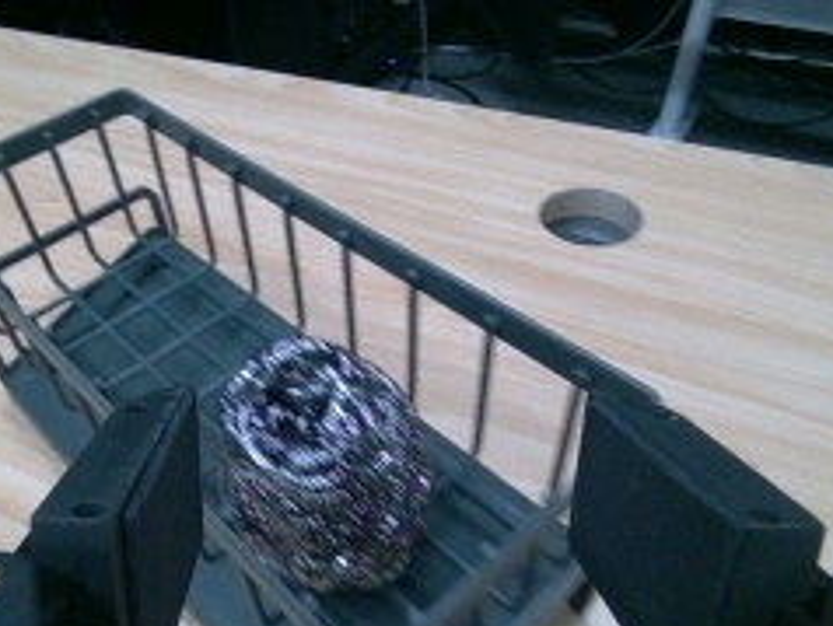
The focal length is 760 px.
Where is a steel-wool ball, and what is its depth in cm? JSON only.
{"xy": [323, 459], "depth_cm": 16.6}
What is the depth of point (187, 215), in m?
0.407
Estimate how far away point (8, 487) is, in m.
0.295
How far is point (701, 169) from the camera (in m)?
0.394
